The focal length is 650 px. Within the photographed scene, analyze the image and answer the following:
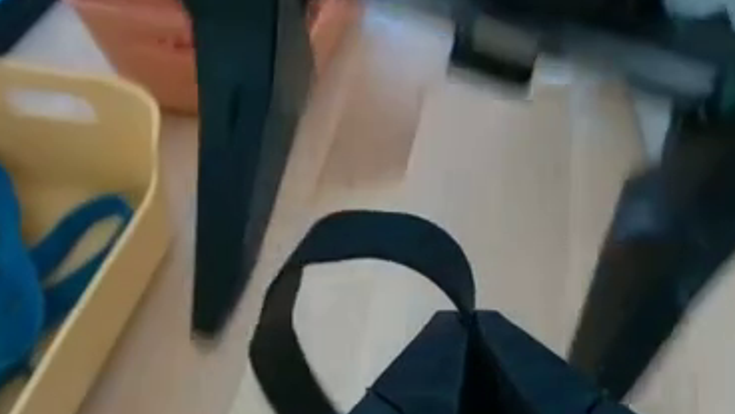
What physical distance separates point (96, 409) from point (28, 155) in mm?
144

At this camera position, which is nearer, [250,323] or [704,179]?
[704,179]

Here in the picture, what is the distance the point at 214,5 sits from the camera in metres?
0.12

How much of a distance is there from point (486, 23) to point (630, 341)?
2.81 inches

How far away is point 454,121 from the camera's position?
39.6cm

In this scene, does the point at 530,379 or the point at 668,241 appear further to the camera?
the point at 668,241

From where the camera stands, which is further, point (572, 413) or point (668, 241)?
point (668, 241)

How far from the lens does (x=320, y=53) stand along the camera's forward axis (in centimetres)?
40.5

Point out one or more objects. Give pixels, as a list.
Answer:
- black rubber band (362, 253)

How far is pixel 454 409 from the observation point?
0.225ft

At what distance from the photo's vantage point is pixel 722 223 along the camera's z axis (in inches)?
4.67

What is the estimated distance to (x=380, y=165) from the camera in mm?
374

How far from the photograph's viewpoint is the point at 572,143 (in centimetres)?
37.9

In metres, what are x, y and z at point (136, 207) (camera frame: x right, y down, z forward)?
(-0.118, 0.000, 0.342)

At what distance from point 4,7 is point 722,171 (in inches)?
19.42

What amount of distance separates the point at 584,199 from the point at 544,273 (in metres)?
0.06

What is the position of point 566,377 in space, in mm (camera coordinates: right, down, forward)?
(24, 21, 76)

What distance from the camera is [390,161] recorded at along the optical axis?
1.234 feet
